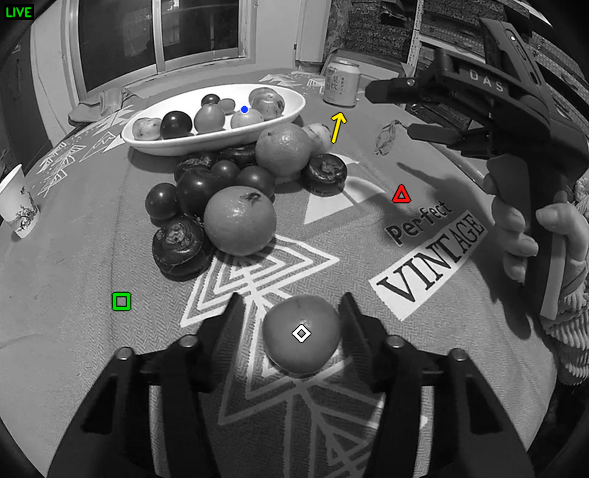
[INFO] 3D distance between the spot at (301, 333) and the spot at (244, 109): 0.24 meters
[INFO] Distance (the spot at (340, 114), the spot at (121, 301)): 0.39 meters
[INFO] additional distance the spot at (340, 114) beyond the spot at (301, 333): 0.24 meters
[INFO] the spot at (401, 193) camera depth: 0.20 meters
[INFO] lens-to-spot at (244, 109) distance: 0.22 meters
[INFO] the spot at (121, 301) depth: 0.12 meters
